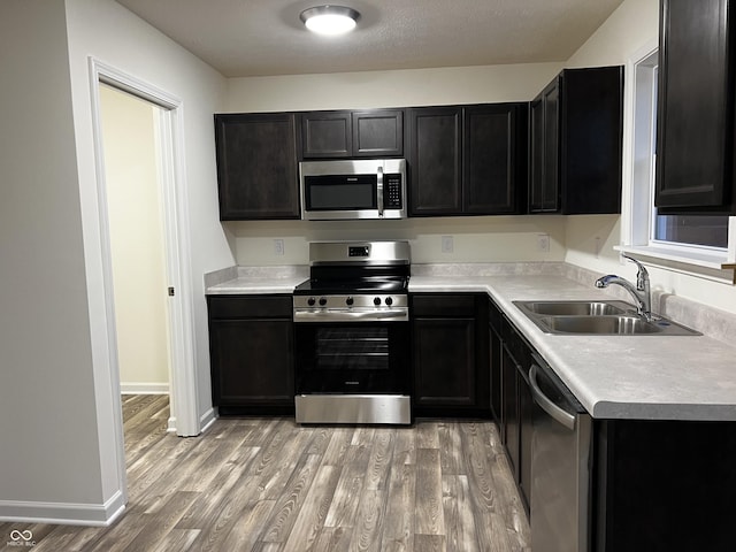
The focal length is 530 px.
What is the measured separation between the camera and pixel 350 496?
2.54 metres

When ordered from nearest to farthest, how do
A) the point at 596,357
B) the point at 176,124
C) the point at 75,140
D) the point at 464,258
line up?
the point at 596,357 → the point at 75,140 → the point at 176,124 → the point at 464,258

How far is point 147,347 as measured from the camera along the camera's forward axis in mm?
4168

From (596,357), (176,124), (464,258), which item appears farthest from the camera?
(464,258)

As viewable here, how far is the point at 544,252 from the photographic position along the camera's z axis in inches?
153

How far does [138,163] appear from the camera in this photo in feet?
13.0

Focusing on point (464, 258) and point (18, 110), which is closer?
point (18, 110)

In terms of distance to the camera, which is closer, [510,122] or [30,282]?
[30,282]

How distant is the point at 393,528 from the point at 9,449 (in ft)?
5.75

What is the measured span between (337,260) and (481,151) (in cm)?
127

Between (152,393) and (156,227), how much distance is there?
4.32 ft

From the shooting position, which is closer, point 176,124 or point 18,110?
point 18,110

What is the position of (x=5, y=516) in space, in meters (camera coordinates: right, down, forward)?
(-1.64, 1.09, 2.40)

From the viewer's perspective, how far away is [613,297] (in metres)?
2.72

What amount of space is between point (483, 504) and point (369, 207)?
1994 millimetres

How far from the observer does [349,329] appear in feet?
11.1

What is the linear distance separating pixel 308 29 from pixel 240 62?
2.89 feet

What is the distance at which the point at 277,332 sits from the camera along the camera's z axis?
3486 millimetres

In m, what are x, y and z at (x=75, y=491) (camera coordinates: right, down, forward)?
(-1.31, 0.96, 2.36)

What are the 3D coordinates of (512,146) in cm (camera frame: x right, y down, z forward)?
(96, -86, 354)

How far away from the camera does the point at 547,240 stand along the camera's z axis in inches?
153

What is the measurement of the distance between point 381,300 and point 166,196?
4.72ft

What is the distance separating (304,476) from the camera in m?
2.76
